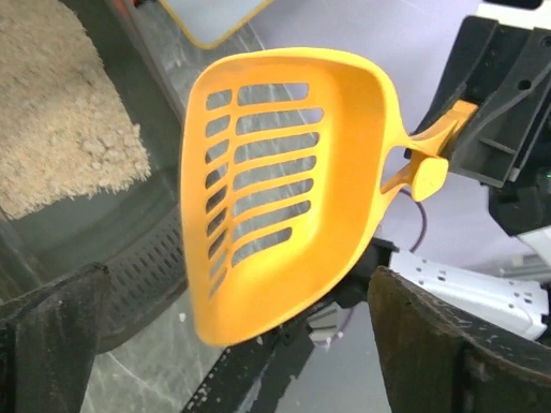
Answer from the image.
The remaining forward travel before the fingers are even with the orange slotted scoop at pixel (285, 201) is 1.8 in.
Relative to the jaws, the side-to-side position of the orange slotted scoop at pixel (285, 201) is 0.7 in right.
